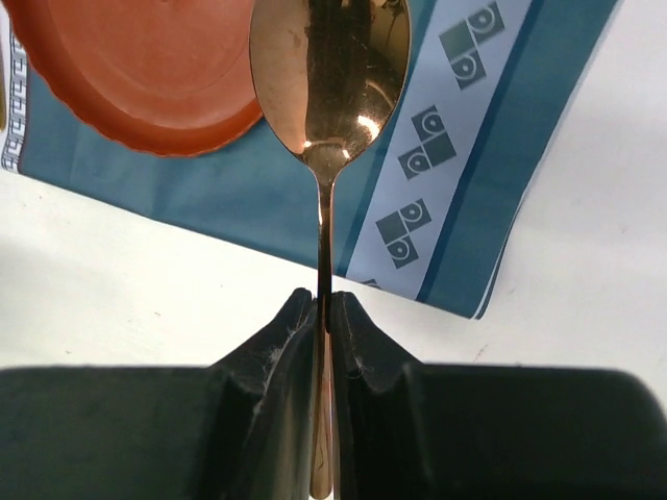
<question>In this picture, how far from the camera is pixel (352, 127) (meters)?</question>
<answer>It's 0.107 m away.</answer>
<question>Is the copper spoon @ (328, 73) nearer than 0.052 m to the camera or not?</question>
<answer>no</answer>
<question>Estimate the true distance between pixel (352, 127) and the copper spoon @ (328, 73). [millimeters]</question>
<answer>15 mm or so.</answer>
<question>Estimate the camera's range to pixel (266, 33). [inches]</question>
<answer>It's about 3.8 in away.</answer>
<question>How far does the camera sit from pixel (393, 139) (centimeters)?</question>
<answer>It's 23.4 cm away.</answer>
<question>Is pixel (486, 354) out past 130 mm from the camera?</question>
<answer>yes</answer>
